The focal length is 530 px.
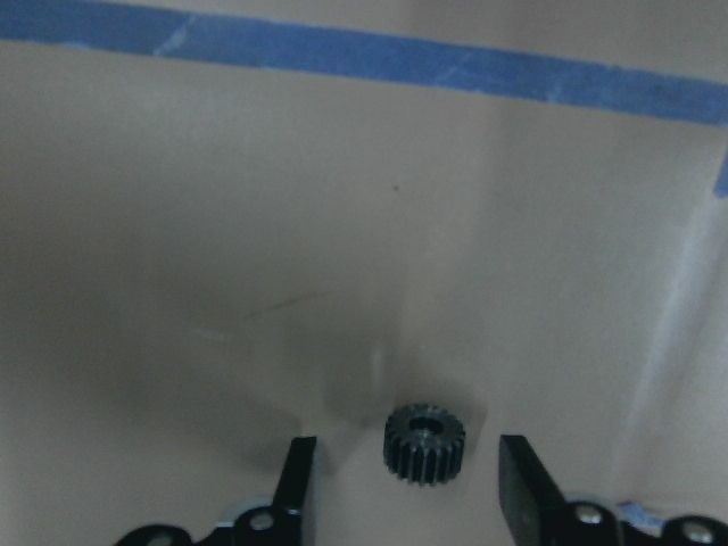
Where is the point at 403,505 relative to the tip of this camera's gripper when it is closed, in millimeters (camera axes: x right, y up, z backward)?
(-1, -15, -6)

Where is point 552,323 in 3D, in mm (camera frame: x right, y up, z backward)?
(52, -14, -147)

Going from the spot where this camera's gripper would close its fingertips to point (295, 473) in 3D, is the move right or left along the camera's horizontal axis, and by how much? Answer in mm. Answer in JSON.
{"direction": "left", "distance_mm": 30}

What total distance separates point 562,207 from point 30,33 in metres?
0.13

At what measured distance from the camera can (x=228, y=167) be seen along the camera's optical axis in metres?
0.13

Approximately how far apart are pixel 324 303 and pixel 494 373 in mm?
53

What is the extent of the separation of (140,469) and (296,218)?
9.0 centimetres

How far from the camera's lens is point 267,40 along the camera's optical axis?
11.8 cm

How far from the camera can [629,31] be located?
0.401 feet

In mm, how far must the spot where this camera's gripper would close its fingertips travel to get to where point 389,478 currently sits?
8

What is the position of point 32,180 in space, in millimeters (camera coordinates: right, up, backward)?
(-80, 23, -125)

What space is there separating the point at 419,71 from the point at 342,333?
2.75 inches

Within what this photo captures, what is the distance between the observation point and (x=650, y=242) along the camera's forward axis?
0.14 meters

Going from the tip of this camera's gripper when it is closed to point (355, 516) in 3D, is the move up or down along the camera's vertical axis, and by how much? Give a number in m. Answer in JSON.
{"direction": "down", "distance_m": 0.019}

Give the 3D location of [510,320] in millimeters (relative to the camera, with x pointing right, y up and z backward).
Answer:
(40, -13, -146)

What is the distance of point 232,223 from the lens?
13.2cm

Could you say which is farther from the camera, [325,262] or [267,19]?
[325,262]

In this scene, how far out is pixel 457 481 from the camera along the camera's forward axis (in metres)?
0.17

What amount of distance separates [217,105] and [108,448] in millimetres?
103

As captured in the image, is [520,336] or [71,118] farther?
[520,336]

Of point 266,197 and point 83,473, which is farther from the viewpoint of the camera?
point 83,473

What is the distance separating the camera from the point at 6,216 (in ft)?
0.42

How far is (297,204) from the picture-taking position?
131 millimetres

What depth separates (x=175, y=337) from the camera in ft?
0.47

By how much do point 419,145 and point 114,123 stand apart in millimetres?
72
